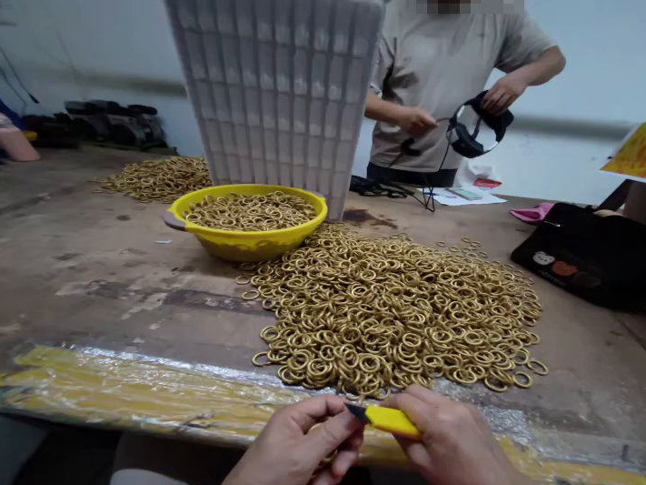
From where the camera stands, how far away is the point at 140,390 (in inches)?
13.85

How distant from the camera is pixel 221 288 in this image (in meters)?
0.543

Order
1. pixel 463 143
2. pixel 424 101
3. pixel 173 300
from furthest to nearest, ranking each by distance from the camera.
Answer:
1. pixel 424 101
2. pixel 463 143
3. pixel 173 300

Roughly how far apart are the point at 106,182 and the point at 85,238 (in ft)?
1.442

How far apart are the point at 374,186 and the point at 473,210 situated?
1.231 ft

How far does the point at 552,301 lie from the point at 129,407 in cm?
74.7

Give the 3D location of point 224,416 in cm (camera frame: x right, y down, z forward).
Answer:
(-11.7, 27.4, 31.8)

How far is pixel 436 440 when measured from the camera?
191 mm

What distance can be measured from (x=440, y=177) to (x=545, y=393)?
3.697 feet

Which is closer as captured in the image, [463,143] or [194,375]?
[194,375]

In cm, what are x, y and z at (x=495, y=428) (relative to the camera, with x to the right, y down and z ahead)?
(21.5, 30.7, 29.5)

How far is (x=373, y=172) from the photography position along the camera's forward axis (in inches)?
48.54

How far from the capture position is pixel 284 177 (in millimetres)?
775

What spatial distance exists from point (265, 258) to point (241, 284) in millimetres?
84

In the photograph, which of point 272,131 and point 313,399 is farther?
point 272,131

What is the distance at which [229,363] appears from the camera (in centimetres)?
38.9

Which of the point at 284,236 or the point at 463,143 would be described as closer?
the point at 284,236

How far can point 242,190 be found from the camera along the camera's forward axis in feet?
2.548

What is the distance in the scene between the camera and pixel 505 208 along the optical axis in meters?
1.025

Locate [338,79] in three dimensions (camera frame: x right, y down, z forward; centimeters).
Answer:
(3.5, -40.8, 59.8)

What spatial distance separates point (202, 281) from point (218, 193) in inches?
12.88

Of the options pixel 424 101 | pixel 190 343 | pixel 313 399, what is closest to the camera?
pixel 313 399

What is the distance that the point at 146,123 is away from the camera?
90.10 inches
